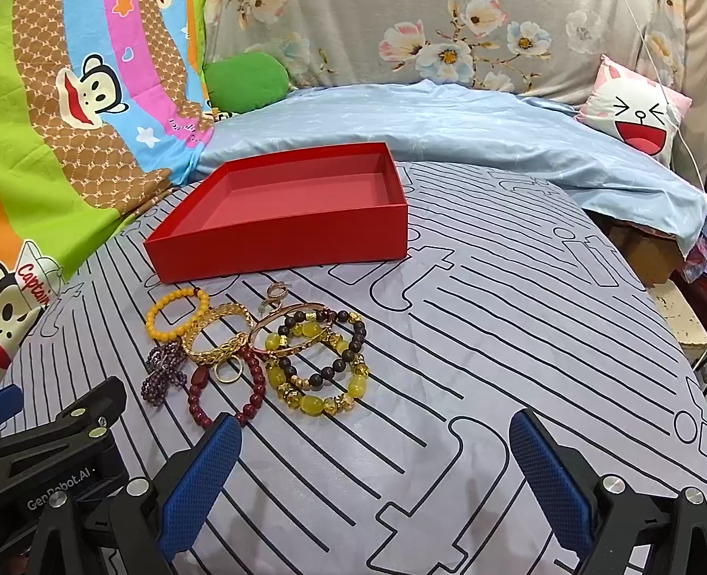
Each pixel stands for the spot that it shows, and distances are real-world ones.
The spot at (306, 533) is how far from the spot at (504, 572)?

95 millimeters.

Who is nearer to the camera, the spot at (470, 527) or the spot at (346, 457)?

The spot at (470, 527).

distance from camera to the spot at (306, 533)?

123 millimeters.

